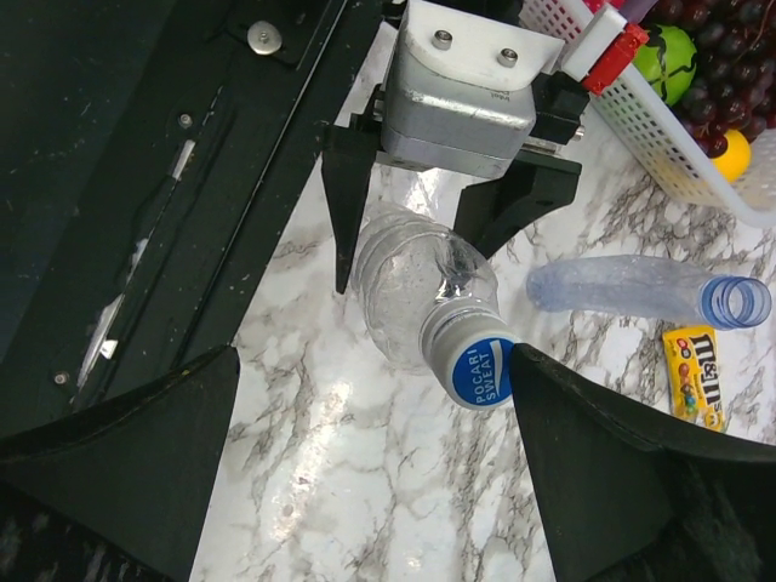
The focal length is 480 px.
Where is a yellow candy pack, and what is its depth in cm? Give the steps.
Location: (691, 346)
Opposite edges: (671, 382), (718, 377)
Apparent size = √((718 − 671)² + (382 − 377)²) = 47 px
Physical size ≈ 4.9 cm
Depth = focal length × physical size / apparent size = 480 × 4.9 / 47 = 50.0 cm
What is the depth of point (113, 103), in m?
0.398
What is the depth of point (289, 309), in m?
0.430
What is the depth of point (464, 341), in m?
0.148
